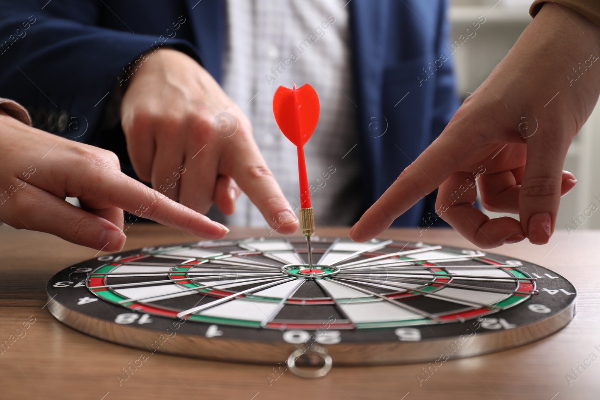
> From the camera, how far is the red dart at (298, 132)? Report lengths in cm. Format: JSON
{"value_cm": 59.9}
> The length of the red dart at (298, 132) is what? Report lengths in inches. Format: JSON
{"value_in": 6.6}
